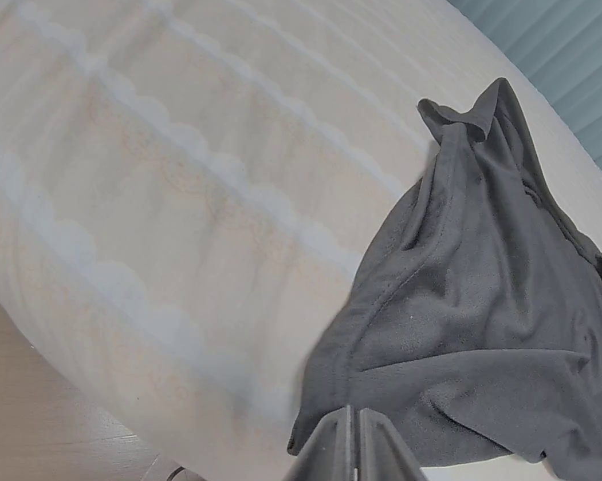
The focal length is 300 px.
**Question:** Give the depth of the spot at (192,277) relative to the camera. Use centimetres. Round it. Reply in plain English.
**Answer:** About 12 centimetres.

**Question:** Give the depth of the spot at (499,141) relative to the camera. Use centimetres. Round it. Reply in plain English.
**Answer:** About 23 centimetres.

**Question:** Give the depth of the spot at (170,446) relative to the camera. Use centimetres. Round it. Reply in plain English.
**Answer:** About 11 centimetres.

